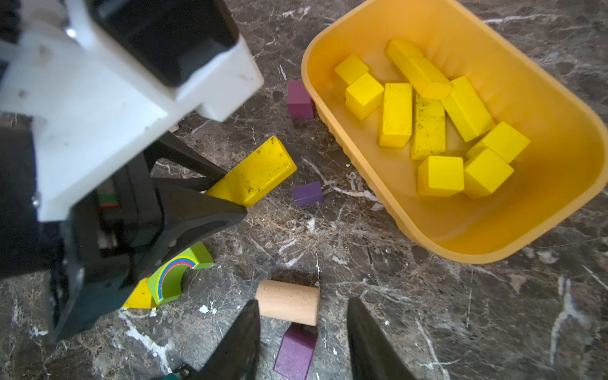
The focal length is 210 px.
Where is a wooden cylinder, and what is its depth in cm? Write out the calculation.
Position in the image: (288, 301)
Endpoints: (255, 296), (318, 307)
Size in the image = sqrt((318 - 255)**2 + (307 - 296)**2) = 64 px
Actual size ~ 6.1 cm
Depth = focal length * actual size / size in the image = 210 * 6.1 / 64 = 20.0 cm
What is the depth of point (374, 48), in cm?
26.2
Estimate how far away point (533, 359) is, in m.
0.182
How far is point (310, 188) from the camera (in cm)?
22.0
